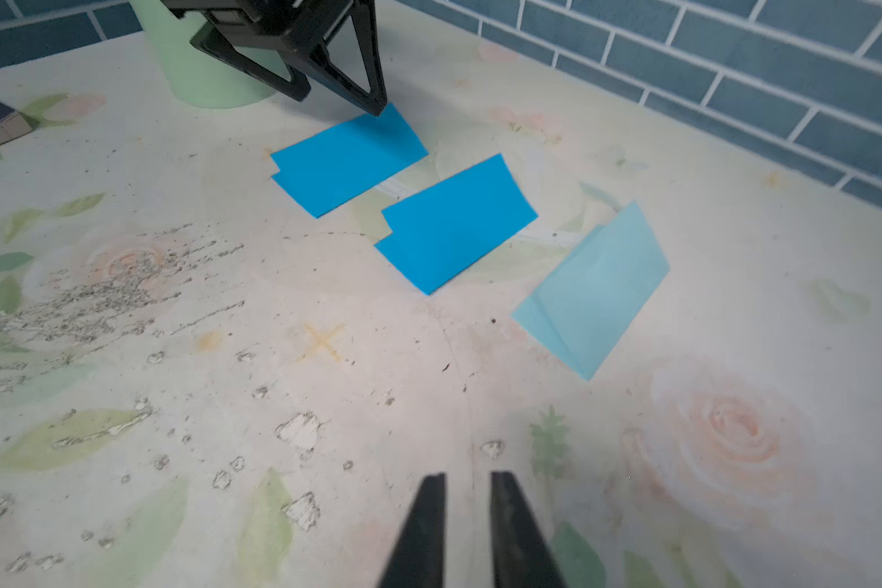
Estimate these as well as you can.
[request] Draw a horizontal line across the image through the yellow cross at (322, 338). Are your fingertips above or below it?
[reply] Below
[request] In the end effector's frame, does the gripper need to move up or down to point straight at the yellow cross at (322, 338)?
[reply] Down
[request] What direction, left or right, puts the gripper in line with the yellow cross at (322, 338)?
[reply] Left
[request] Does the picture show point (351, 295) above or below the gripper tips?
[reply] Above
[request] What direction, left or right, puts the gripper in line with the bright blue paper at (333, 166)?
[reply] Left
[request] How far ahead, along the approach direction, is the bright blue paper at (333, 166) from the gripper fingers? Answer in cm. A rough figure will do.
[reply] Approx. 26 centimetres
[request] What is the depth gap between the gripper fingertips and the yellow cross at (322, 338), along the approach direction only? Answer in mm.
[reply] Approx. 126 millimetres
